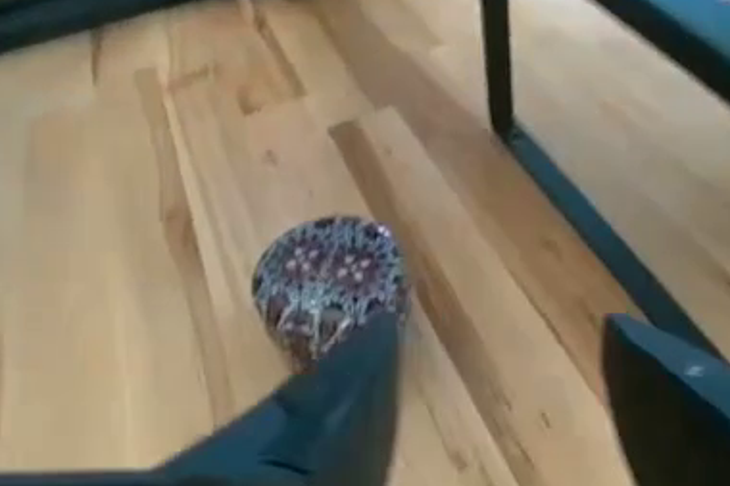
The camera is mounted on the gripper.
Sideways adjustment for the pink patterned holder at (329, 273), in millimeters? Answer in a sentence. -> To line the gripper up with the pink patterned holder at (329, 273), it needs to move 59 mm to the left.
What's the camera's distance to the pink patterned holder at (329, 273), in millimeters? Answer in a sentence. -> The range from the camera to the pink patterned holder at (329, 273) is 245 mm.
